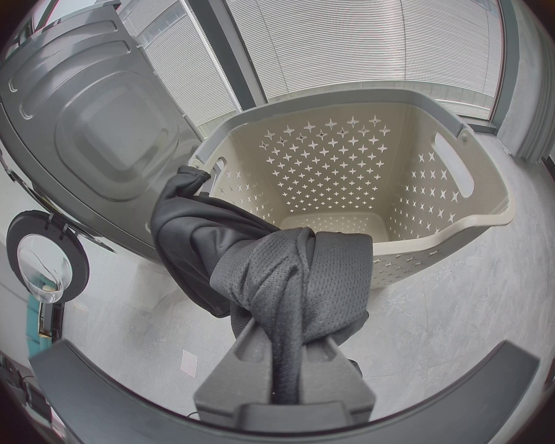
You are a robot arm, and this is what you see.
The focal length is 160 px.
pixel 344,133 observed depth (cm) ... 25
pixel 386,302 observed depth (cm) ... 32
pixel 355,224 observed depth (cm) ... 43
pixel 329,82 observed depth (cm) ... 56
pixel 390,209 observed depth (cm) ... 36
